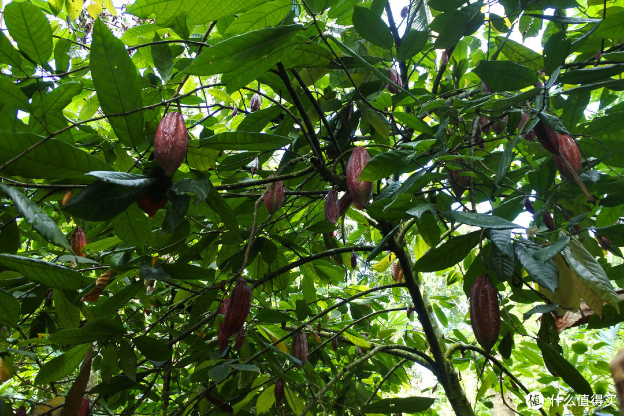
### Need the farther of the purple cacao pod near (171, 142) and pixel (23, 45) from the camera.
pixel (23, 45)

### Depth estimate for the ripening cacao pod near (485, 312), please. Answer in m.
approximately 1.347 m

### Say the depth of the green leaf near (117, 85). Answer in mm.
approximately 1187 mm

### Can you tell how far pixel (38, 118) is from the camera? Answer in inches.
approximately 50.2 in

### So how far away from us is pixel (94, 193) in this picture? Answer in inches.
approximately 42.7 in

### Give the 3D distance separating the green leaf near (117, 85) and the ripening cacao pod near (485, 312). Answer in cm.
approximately 102.1 cm

